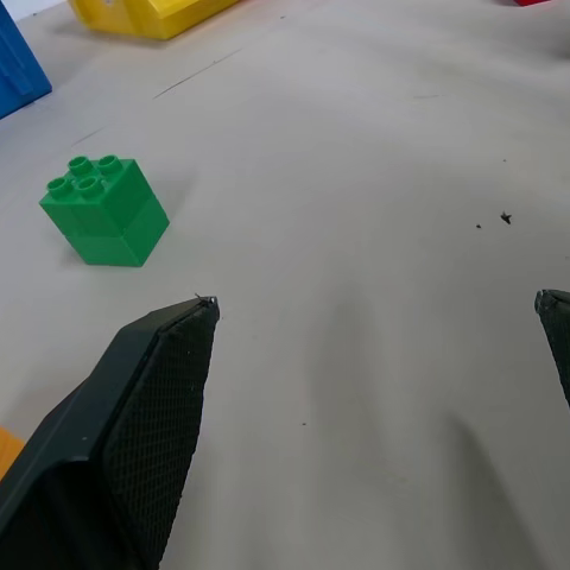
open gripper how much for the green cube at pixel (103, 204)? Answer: Looks like 4.2 cm.
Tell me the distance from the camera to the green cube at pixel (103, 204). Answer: Its depth is about 18.8 cm.
